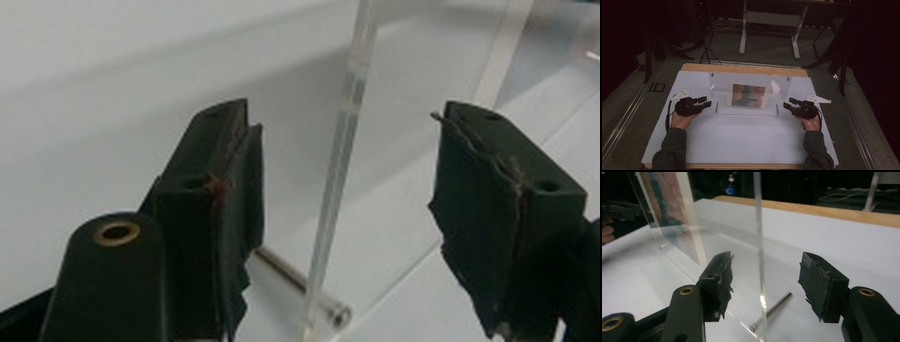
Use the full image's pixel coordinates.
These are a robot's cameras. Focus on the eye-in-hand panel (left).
> I need to know which of the point at <5, 230> and the point at <530, 318> is farther from the camera.
The point at <5, 230>
> How far is the point at <488, 284> from where the picture was taken?
3.2 in
> Given the point at <468, 269> and the point at <52, 42>, return the one closer to the camera.
The point at <468, 269>
